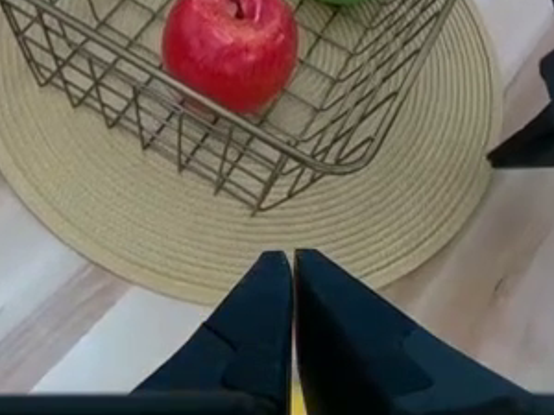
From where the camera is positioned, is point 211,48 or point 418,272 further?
point 418,272

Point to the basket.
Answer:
(100, 39)

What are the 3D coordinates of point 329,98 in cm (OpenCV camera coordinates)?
(3.5, -7.5, 40.9)

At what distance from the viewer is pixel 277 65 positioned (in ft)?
1.09

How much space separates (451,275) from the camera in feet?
1.24

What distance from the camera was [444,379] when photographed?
0.06 meters

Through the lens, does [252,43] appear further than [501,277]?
No

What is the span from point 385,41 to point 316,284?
37.9cm

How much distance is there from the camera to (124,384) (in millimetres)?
313

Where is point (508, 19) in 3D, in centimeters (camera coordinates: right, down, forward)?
(18.3, -15.0, 47.9)

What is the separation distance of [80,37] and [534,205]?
325 millimetres

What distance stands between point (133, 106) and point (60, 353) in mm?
157

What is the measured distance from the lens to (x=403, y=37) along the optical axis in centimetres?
44.1

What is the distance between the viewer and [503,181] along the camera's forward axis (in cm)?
41.6

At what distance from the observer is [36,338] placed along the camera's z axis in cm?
31.0

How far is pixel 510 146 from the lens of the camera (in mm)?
388

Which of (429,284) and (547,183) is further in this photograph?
(547,183)

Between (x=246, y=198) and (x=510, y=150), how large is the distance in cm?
17.1
